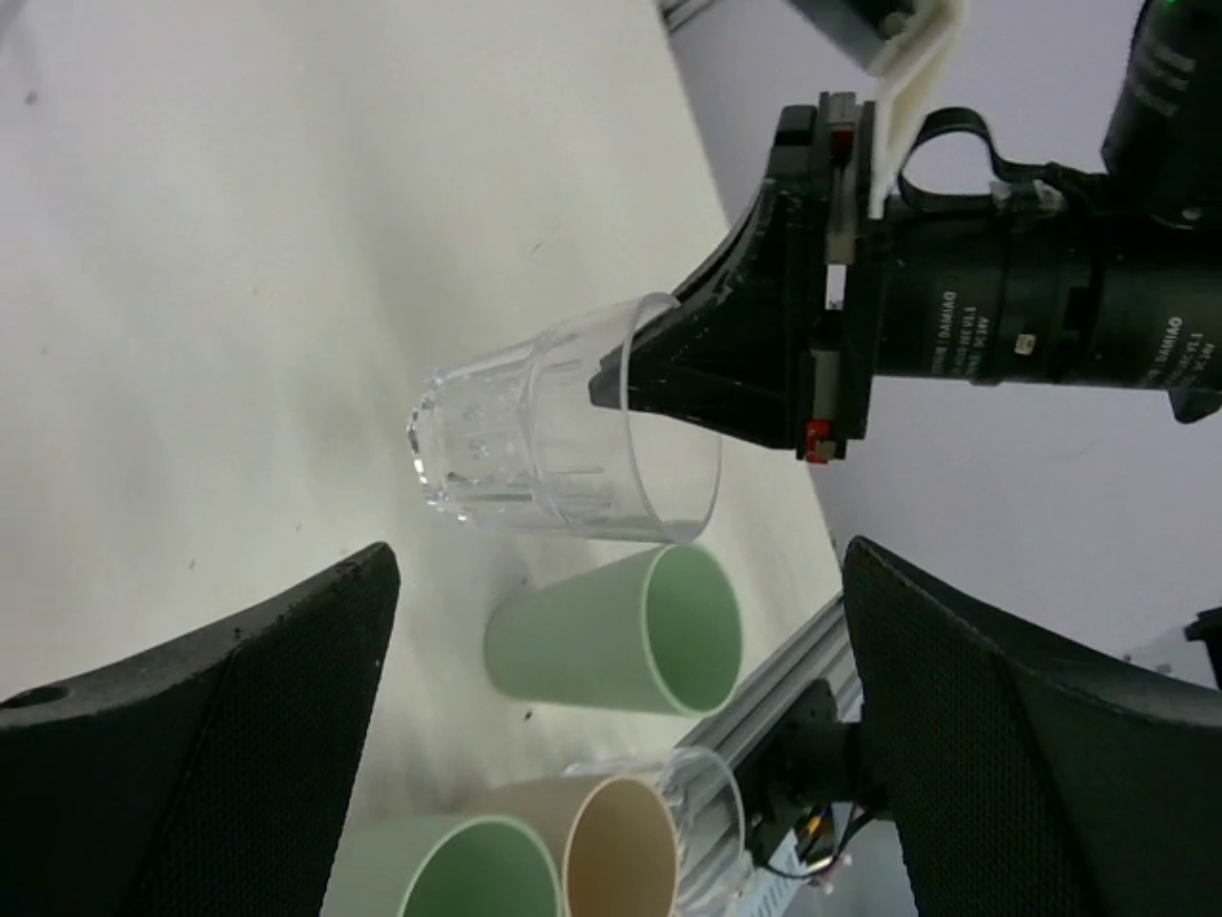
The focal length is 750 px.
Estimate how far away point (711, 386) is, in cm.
26.2
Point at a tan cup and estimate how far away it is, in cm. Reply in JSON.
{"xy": [604, 830], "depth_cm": 36.7}
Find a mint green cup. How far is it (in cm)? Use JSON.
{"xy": [520, 883], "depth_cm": 29.9}
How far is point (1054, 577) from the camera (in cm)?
76.8
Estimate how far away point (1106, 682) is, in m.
0.08
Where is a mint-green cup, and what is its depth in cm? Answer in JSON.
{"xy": [638, 635], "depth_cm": 34.0}
